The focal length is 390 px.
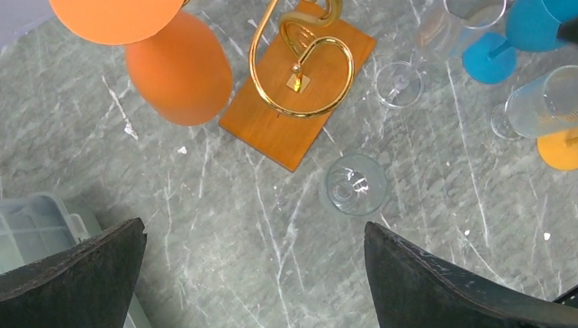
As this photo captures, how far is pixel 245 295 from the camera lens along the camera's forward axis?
0.504 metres

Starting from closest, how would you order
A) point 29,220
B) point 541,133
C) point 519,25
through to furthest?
1. point 29,220
2. point 519,25
3. point 541,133

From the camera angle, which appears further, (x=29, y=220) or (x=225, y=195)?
(x=225, y=195)

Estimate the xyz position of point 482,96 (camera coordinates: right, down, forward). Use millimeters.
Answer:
(267, -93, 557)

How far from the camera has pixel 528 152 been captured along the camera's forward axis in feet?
1.797

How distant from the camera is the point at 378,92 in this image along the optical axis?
55.2 centimetres

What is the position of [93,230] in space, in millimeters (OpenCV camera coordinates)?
(-243, 82, 463)

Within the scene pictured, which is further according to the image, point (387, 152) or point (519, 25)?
point (387, 152)

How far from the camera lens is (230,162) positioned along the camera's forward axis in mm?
529

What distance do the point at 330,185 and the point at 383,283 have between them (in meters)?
0.407

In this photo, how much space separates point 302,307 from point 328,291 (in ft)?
0.129

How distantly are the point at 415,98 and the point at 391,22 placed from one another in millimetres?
116

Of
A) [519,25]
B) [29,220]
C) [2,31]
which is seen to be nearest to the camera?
[29,220]

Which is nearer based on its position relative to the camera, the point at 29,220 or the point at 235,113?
the point at 29,220

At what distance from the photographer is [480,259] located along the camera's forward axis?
0.523 meters

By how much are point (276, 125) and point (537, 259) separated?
1.281 ft

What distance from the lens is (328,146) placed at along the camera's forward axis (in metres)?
0.538

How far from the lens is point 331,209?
1.725 feet

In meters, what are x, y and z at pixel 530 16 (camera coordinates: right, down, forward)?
(0.249, -0.152, 0.420)

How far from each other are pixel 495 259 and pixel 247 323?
0.341 m

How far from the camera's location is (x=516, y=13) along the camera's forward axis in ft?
1.460

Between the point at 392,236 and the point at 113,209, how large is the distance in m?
0.476

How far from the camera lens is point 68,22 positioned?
0.635 ft
